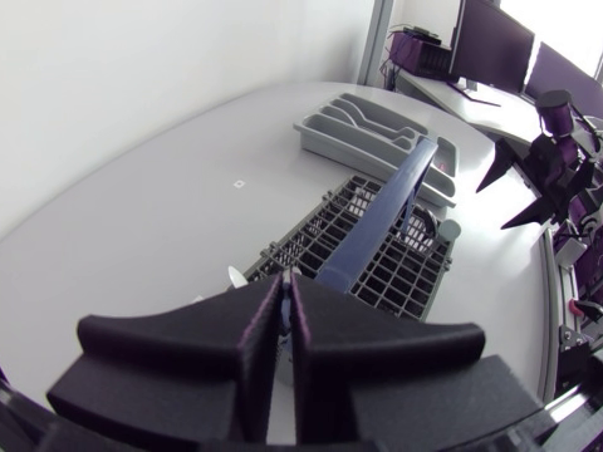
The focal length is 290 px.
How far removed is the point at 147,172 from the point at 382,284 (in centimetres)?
45.8

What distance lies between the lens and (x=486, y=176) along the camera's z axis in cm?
36.6

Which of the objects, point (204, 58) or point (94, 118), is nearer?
point (94, 118)

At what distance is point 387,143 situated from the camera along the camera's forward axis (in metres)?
0.558

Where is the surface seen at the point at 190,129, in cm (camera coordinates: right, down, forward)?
(-25.7, -22.0, 59.7)

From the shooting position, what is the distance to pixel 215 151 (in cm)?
54.6

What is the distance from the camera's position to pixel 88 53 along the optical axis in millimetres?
327

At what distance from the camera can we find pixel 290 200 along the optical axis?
1.558 ft

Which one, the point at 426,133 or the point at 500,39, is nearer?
the point at 426,133

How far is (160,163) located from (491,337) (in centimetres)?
65.1

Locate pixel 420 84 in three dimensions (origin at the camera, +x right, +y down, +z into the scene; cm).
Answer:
(57.1, -65.7, 114.5)

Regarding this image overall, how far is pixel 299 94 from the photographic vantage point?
806mm

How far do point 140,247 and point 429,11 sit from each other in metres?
2.378

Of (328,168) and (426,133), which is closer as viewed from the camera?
(328,168)

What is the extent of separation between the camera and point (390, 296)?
0.778 ft

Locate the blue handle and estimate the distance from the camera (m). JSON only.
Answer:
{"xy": [385, 207], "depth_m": 0.161}

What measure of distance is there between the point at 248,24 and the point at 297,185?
0.504 meters

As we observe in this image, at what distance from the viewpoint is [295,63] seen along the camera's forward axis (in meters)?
0.914
